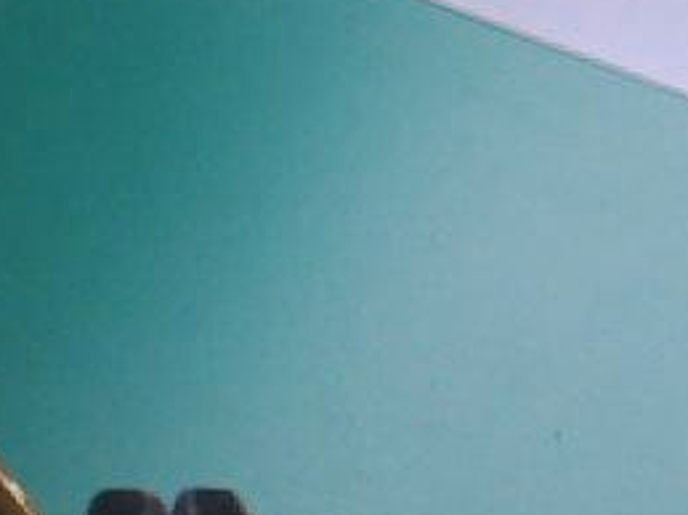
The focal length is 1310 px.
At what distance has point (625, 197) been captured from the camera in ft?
2.03

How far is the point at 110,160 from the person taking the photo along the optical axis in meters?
0.59

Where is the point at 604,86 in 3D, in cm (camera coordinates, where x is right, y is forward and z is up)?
(12.5, 66.6, 8.4)

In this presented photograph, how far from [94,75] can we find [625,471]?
29.7 centimetres

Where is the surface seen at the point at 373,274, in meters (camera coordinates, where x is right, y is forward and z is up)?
(0.012, 0.567, -0.007)

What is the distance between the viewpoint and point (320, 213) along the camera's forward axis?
0.59 m

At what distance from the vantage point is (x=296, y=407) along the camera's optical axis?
0.52 meters

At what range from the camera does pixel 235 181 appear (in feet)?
1.93

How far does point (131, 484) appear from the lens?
0.48 metres

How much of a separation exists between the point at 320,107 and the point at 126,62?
0.10 m

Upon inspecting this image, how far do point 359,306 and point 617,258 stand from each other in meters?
0.12

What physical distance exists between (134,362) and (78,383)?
0.02 m

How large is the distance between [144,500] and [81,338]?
0.42 metres

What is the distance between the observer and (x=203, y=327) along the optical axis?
0.54 metres

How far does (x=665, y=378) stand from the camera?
21.94 inches

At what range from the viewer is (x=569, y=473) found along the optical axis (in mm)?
521

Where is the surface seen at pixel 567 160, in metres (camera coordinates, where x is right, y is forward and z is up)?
(0.101, 0.628, 0.045)

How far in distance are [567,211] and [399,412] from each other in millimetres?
140
